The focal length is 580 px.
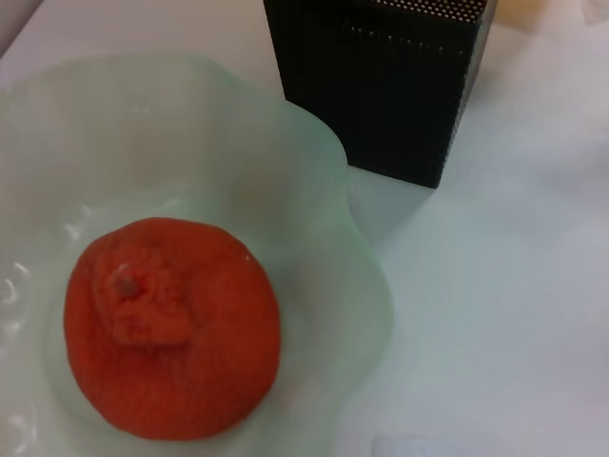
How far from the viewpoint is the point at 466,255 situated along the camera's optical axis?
25.4cm

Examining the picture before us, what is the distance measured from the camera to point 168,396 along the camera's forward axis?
176 millimetres

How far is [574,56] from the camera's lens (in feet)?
0.932

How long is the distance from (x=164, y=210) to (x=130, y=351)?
0.114m

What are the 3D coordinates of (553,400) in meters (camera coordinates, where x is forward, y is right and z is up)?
(0.228, 0.099, -0.066)

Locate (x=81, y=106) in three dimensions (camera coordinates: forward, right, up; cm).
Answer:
(26.3, -9.8, 5.7)

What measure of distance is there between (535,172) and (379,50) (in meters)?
0.114

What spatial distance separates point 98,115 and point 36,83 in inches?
1.11

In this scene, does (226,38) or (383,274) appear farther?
(226,38)

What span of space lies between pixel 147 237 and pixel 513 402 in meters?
0.154

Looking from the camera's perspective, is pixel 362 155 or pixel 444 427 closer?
pixel 444 427

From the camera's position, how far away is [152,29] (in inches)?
12.72

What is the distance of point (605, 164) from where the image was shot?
0.858ft

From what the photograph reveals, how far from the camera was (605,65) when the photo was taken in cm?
28.0

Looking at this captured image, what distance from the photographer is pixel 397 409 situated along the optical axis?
234 mm

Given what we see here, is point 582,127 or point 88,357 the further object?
point 582,127

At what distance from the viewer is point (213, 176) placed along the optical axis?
26.4 cm

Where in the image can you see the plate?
(343, 287)
